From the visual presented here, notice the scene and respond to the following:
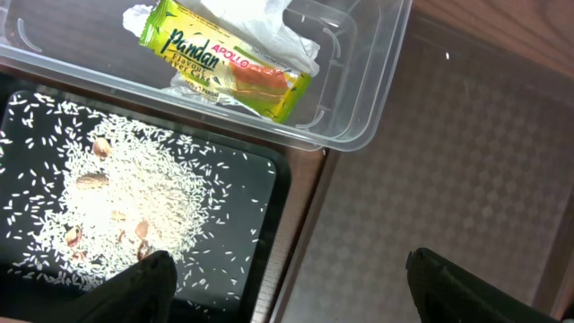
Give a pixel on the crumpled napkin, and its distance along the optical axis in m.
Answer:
(268, 32), 0.253 m

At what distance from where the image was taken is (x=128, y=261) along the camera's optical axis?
276 millimetres

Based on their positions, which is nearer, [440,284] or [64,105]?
[440,284]

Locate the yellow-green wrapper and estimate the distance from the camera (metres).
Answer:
(224, 66), 0.248 metres

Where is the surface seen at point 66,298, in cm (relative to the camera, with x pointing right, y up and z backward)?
(-20.8, -12.7, -26.9)

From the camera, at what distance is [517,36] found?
1.035ft

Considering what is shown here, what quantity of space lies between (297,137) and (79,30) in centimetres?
23.2

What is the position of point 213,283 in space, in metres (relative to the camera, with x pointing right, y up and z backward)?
(-0.076, -0.119, -0.287)

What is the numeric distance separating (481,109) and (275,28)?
23.6 cm

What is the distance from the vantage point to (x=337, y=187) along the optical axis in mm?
298

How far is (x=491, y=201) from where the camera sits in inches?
12.62

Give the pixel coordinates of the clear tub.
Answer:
[377, 99]

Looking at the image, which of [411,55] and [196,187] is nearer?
[196,187]

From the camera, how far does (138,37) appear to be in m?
0.245

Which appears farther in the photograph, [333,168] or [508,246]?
[508,246]

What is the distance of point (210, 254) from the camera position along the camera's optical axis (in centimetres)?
28.5

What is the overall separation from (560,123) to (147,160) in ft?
1.463

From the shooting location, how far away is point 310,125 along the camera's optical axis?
0.286m

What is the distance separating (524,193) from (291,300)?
285 millimetres

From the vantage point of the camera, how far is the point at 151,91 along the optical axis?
0.185m
